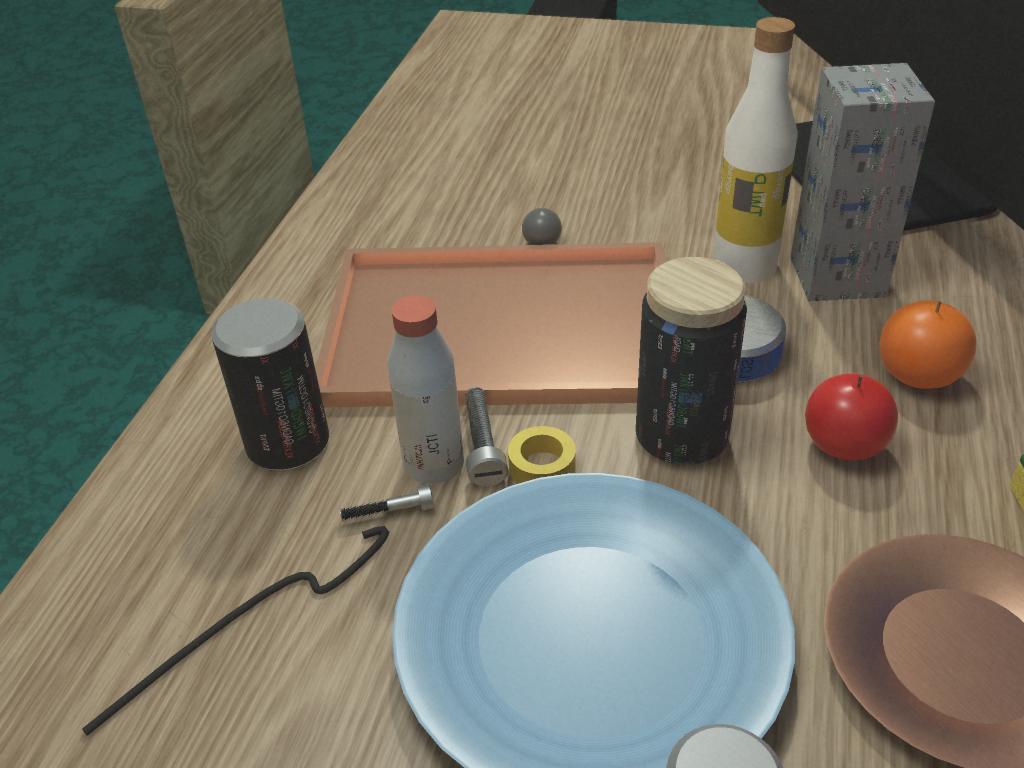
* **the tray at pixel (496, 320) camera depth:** 92.2 centimeters
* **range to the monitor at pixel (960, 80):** 91.5 centimeters
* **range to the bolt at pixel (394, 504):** 74.9 centimeters
